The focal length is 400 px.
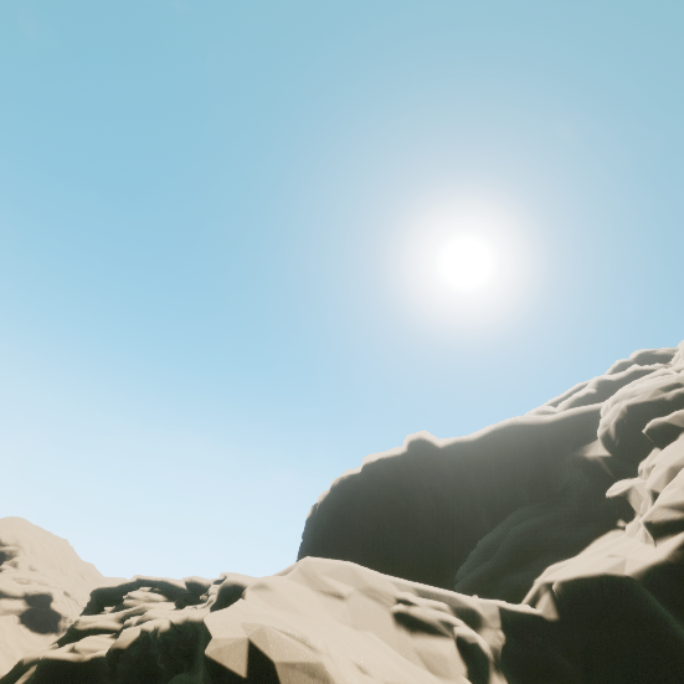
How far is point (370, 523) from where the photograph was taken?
30390 millimetres

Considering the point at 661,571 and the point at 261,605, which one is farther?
the point at 661,571

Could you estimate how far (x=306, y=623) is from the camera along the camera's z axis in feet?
23.8

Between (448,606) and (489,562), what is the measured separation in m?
7.37

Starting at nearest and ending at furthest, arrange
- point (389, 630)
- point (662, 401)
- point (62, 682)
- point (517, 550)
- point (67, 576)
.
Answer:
point (389, 630) < point (62, 682) < point (517, 550) < point (662, 401) < point (67, 576)

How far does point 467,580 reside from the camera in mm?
16665

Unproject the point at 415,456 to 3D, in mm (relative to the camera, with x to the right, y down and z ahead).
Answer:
(5693, 8895, 31173)

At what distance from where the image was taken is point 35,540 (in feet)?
226

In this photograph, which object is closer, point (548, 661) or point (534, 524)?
point (548, 661)

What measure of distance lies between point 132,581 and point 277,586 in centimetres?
1606

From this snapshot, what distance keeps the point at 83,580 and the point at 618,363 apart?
8831 centimetres

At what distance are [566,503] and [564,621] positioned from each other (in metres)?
10.2

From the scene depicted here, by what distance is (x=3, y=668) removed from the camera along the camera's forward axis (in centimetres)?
4640

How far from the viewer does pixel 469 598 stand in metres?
12.2

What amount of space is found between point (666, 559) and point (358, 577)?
7635 mm

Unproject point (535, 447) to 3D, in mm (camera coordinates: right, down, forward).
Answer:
(12282, 6688, 25533)

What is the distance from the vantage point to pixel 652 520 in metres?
11.6

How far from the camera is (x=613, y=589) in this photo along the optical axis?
37.9 ft

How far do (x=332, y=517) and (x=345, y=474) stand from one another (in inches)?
176

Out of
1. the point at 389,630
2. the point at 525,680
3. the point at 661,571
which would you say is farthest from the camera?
the point at 525,680

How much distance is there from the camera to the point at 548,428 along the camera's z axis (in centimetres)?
2629

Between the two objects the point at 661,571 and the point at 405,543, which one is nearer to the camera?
the point at 661,571

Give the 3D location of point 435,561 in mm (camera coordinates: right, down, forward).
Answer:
(6177, 14608, 26650)
